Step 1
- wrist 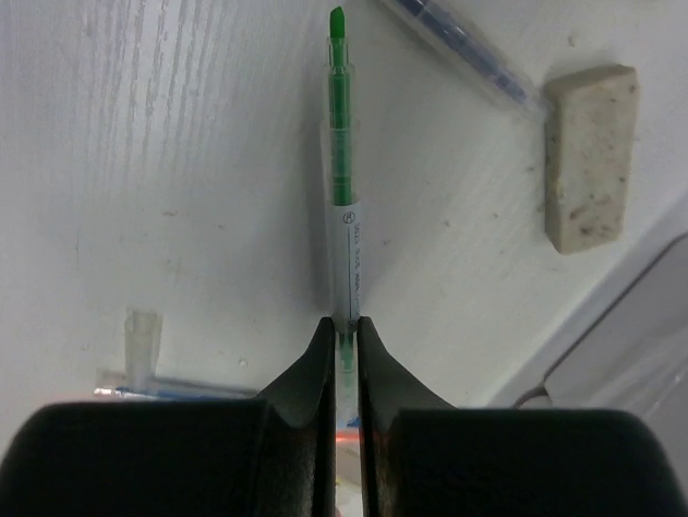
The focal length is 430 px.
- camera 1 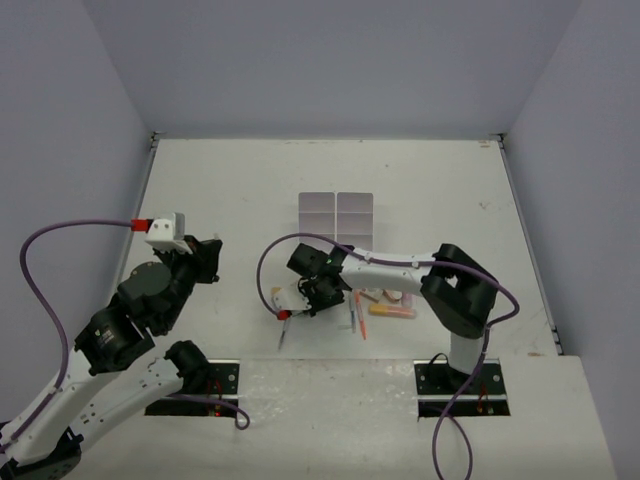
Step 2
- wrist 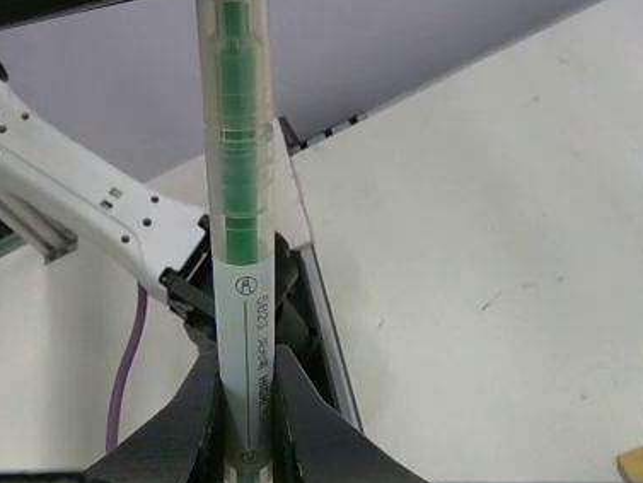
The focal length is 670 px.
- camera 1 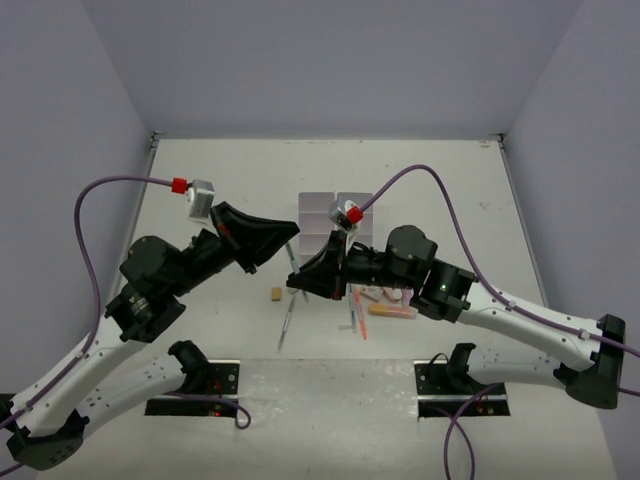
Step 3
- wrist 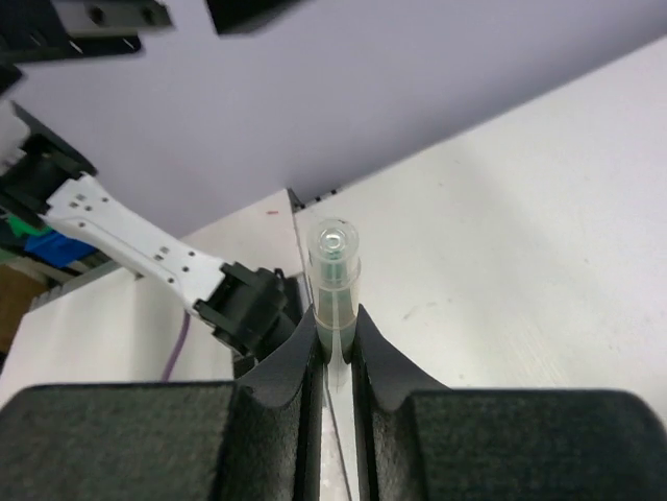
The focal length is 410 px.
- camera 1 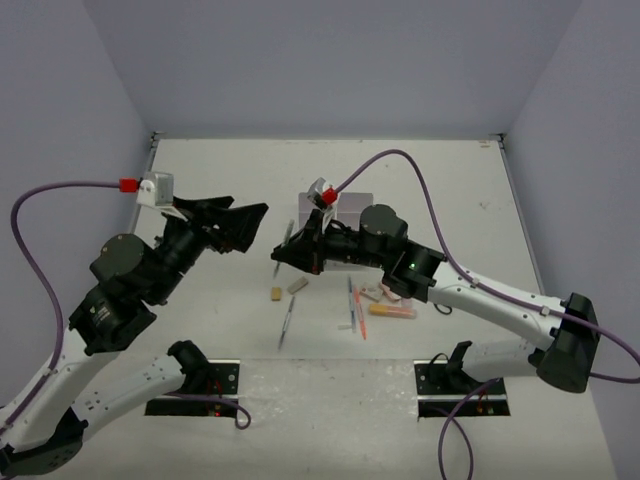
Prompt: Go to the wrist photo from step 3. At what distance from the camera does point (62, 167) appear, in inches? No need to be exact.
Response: 16 in.

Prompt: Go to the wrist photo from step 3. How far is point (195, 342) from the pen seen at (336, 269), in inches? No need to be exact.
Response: 22 in.

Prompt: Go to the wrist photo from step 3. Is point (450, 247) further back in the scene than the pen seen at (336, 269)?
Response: Yes.

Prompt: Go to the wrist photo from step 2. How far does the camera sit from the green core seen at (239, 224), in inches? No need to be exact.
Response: 4 in.

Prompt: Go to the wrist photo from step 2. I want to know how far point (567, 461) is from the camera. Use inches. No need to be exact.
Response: 17 in.

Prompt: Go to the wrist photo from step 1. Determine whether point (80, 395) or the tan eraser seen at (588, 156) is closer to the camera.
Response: The tan eraser seen at (588, 156).

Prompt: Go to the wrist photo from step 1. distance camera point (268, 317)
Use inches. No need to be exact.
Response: 6 in.

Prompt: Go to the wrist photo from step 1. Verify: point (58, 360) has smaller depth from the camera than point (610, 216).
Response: No.

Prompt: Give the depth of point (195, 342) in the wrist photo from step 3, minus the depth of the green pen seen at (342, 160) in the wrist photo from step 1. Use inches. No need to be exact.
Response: 19 in.

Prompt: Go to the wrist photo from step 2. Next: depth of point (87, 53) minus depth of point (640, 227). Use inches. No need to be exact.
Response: 5 in.

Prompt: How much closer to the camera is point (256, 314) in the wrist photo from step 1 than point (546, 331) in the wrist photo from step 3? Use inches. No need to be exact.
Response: 10 in.

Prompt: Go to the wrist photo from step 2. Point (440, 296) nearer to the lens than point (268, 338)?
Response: No.

